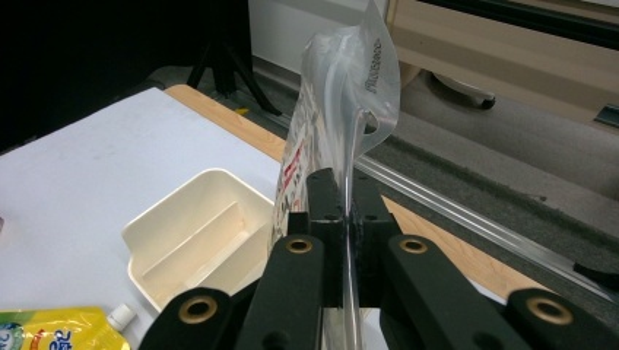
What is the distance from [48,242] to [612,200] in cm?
177.0

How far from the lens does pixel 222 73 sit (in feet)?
5.35

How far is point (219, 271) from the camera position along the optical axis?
320mm

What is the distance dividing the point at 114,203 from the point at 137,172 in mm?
61

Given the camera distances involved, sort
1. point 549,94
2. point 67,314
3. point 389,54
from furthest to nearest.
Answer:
point 549,94, point 67,314, point 389,54

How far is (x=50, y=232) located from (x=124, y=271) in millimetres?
131

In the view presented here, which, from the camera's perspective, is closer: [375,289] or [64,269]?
[375,289]

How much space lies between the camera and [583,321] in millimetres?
50

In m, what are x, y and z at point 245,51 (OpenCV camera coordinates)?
(-0.296, -0.583, 1.497)

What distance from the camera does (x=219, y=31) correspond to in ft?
4.78

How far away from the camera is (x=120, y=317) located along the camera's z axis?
1.049 feet

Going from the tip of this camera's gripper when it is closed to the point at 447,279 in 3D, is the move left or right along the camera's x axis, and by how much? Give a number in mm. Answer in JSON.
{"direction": "right", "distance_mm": 17}

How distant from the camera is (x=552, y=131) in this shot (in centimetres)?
155.2

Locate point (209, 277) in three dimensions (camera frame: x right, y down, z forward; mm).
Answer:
(-97, 101, 311)

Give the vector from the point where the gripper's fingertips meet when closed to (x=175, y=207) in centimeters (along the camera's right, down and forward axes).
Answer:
(-15.6, 3.0, 23.9)

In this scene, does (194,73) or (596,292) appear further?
(194,73)

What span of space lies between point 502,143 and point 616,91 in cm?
52.3

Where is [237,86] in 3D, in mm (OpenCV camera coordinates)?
(-393, -486, 1749)

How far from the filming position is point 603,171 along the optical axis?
4.507 ft

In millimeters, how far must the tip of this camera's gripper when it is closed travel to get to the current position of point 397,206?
382

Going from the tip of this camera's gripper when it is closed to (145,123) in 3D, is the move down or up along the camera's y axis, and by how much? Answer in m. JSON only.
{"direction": "up", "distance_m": 0.100}

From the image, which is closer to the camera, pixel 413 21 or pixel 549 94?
pixel 549 94

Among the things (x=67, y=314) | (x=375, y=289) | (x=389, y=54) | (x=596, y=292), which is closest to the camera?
(x=375, y=289)

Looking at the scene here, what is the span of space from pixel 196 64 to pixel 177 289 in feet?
4.68

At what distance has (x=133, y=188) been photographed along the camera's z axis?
46.5 centimetres

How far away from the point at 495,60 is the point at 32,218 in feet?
4.46

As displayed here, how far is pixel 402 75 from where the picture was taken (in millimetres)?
1688
